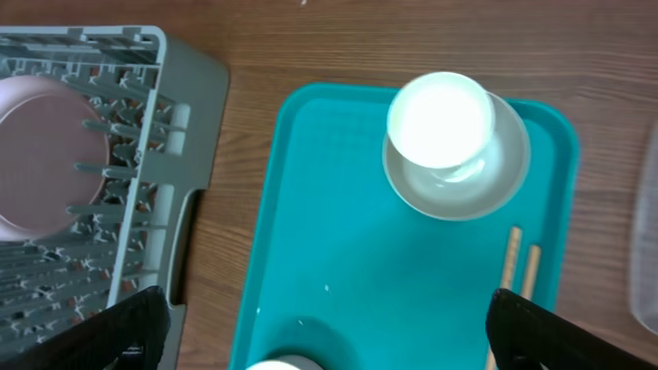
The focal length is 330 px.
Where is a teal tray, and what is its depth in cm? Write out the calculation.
Pixel: (373, 276)
Edges: (257, 224), (563, 251)
Apparent size = sqrt((563 - 257)**2 + (251 - 224)**2) = 307 px
Real size ~ 30.9 cm
Depth = focal length * real size / apparent size = 330 * 30.9 / 307 = 33.2 cm
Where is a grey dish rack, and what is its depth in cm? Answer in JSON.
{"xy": [158, 169], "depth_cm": 37.4}
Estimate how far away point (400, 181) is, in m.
0.316
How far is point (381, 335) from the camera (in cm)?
34.6
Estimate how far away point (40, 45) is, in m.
0.491
